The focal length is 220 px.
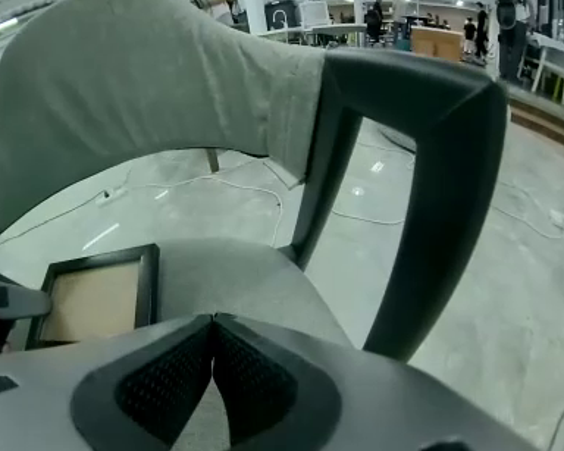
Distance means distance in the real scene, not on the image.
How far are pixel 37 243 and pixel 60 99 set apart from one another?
132.0 cm

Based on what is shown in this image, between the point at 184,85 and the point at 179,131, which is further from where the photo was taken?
the point at 179,131

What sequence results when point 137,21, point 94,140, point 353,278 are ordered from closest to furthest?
point 137,21 → point 94,140 → point 353,278

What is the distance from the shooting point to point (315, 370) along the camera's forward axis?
0.068m

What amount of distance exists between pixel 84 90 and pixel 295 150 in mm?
295

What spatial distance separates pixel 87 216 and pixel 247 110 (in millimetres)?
1342

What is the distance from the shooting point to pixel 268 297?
21.6 centimetres

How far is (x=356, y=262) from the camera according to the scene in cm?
78.7

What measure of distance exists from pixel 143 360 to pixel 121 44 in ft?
1.102

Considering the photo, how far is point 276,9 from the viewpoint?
2.943m

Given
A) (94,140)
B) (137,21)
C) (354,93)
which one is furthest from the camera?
(94,140)

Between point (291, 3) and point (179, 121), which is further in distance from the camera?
point (291, 3)

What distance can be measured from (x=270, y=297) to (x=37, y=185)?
1.184ft

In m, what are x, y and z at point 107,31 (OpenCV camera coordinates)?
(-0.204, -0.252, 0.164)

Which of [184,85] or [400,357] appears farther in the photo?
[184,85]

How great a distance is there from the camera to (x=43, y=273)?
67.2 cm

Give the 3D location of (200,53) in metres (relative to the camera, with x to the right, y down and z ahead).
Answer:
(-0.079, -0.192, 0.194)

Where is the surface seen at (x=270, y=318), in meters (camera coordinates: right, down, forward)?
(-0.007, 0.084, 0.199)

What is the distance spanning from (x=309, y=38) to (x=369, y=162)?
331.0 centimetres

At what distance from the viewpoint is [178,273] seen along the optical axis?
0.752 ft

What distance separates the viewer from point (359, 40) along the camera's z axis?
10.028ft

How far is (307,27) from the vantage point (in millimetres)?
3036

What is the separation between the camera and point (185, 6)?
0.174m
